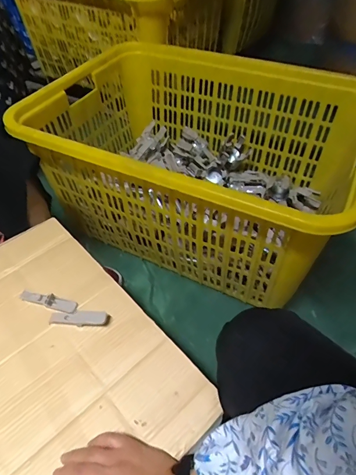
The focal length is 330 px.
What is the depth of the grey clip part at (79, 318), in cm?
53.3
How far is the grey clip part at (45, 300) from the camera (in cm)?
55.9
